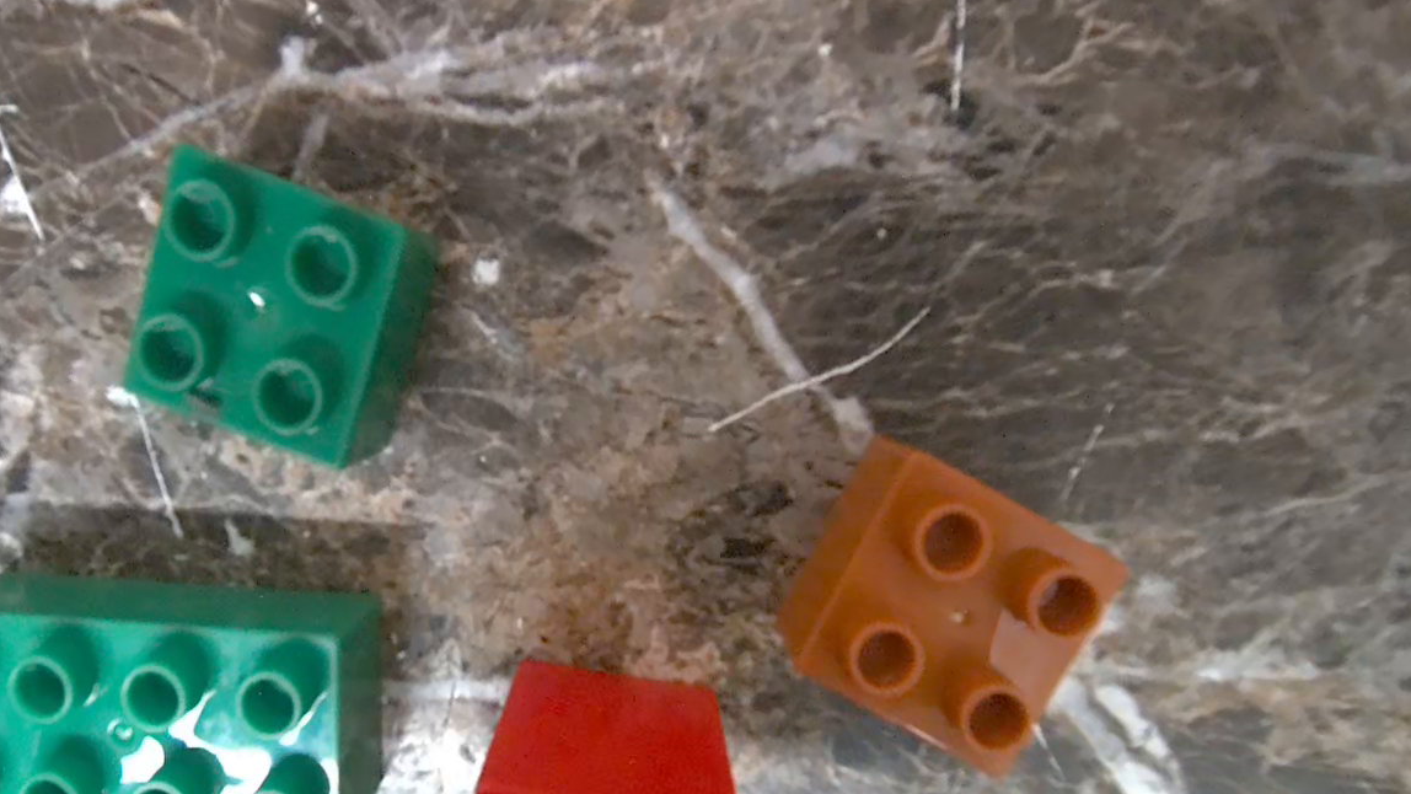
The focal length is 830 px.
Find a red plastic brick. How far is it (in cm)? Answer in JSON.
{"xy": [607, 747], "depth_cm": 11.2}
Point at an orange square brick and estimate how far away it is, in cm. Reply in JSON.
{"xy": [944, 604], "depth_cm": 10.8}
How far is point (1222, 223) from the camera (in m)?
0.12
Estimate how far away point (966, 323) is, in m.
0.12
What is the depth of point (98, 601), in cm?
12.6
